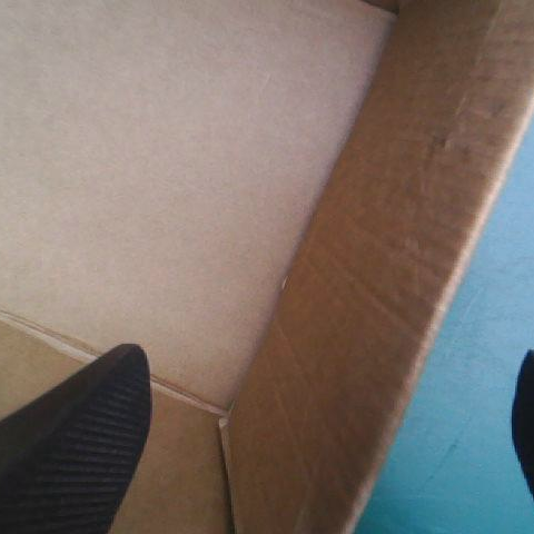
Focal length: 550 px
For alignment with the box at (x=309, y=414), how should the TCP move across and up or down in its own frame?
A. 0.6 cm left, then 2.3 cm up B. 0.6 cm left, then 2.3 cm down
B
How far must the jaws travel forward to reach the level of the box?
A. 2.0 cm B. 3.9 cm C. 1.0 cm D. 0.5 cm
A
